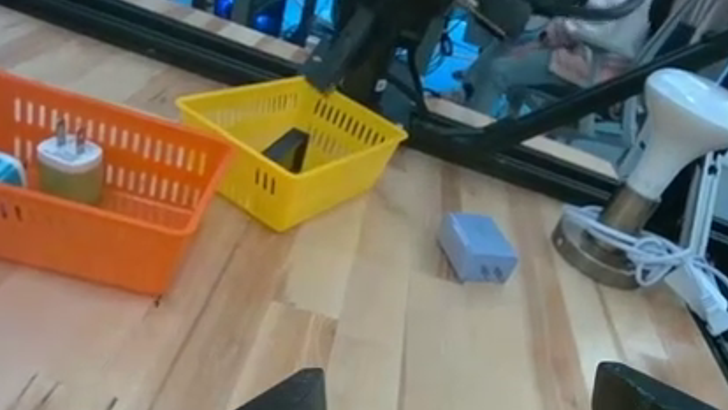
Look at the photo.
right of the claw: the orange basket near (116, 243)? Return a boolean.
False
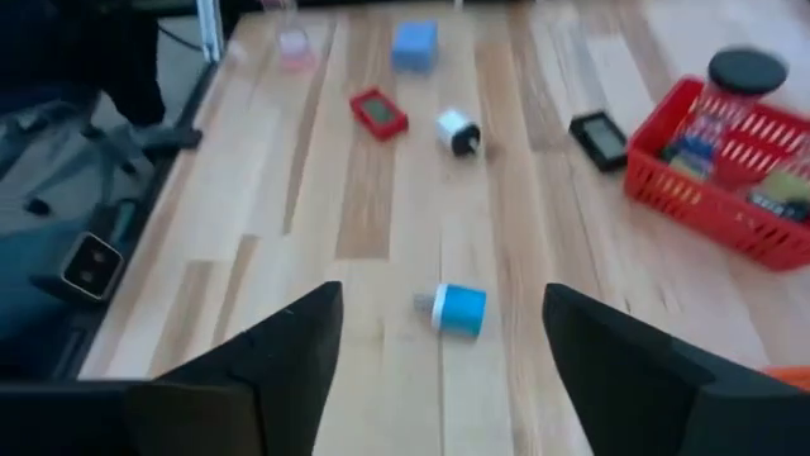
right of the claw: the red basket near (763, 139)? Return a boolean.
True
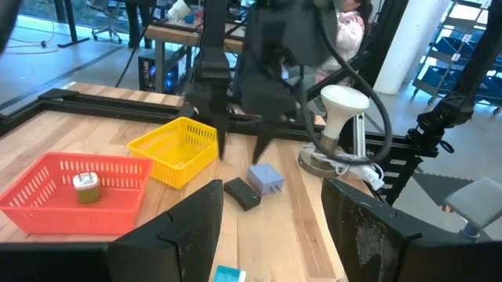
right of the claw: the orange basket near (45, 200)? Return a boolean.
False
